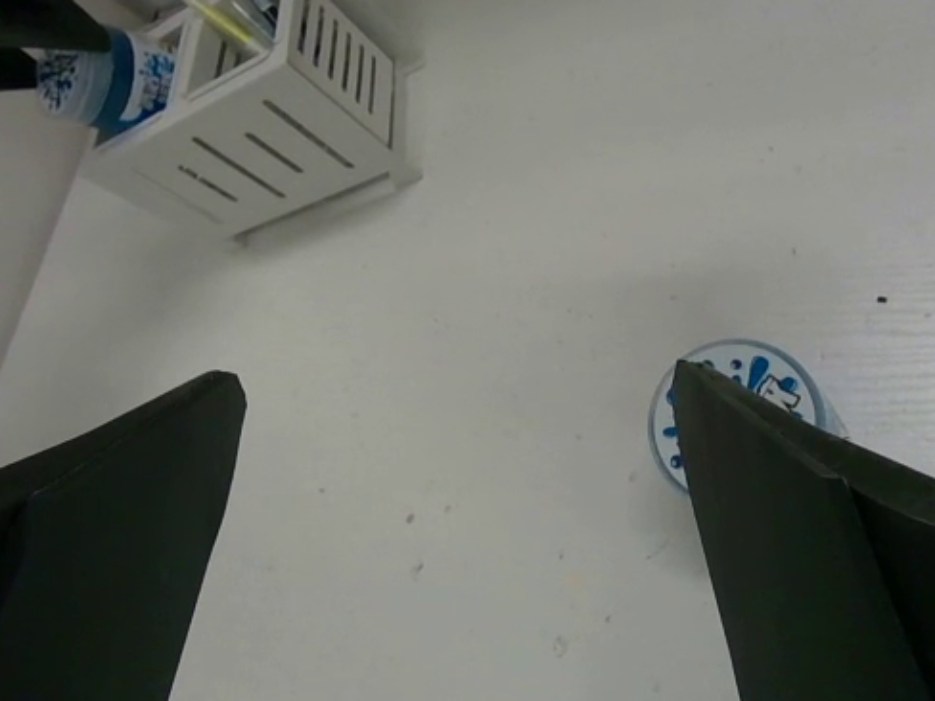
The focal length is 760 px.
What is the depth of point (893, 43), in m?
0.369
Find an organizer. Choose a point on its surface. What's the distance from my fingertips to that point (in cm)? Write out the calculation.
Where the fingertips would meet: at (456, 383), depth: about 14.9 cm
Organizer: at (259, 136), depth: about 45.3 cm
Ahead = object depth - fingertip depth = 45.3 - 14.9 = 30.4 cm
Right of the fingertips: about -12.8 cm
Down from the fingertips: about -10.8 cm
Distance = sqrt(ahead^2 + right^2 + down^2) = sqrt(30.4^2 + (-12.8)^2 + (-10.8)^2) = 34.7 cm
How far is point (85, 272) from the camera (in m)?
0.704
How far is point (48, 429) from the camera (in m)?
0.633
